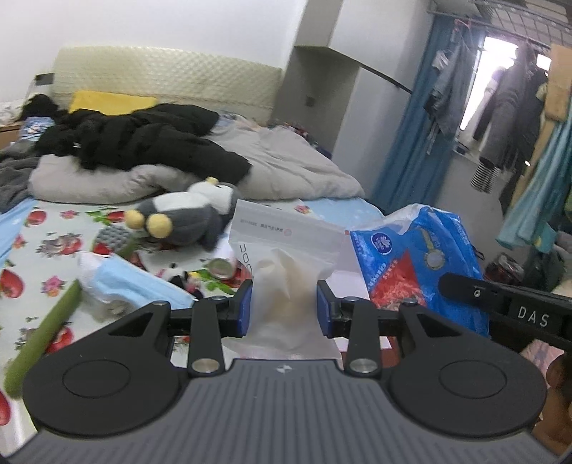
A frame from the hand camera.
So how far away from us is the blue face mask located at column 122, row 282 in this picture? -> 38 centimeters
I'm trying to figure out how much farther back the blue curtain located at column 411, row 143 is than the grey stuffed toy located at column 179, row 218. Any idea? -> 179 centimeters
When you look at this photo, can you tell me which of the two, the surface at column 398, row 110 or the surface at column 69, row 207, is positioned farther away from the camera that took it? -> The surface at column 398, row 110
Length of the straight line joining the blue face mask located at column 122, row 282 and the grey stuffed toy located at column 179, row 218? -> 19 centimeters
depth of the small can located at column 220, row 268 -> 54 centimeters
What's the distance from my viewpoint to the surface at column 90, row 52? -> 120 centimeters
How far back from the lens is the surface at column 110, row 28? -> 122 centimeters
